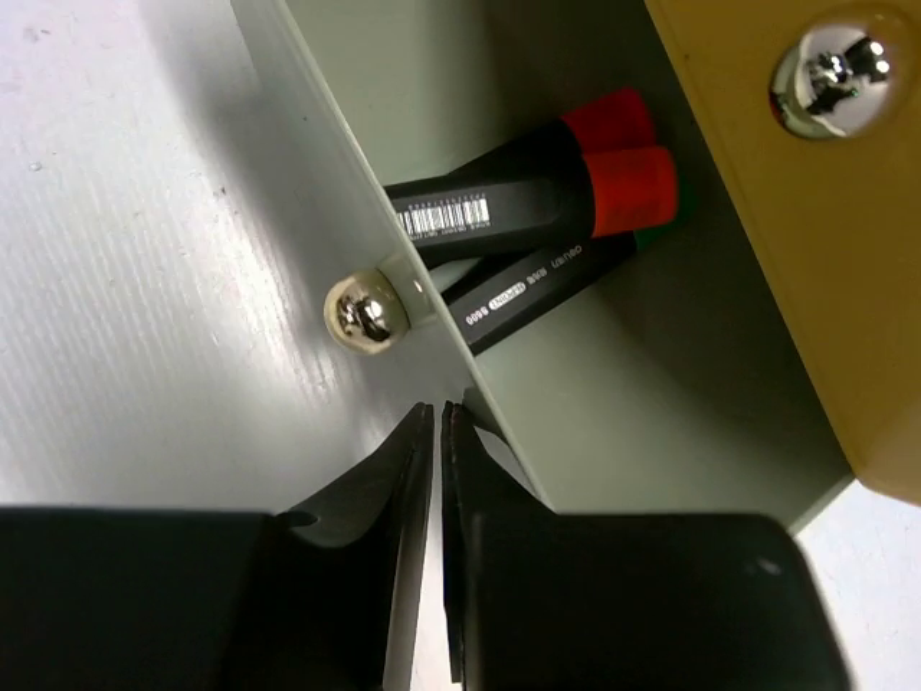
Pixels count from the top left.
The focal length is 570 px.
Tell me how wide the small round knob near (363,310) is. Measure in mm. Tell me briefly. Maybe 20 mm.
What depth would a depth sensor at the camera report for the small round knob near (363,310), in mm? Tell me briefly. About 141 mm from the camera.
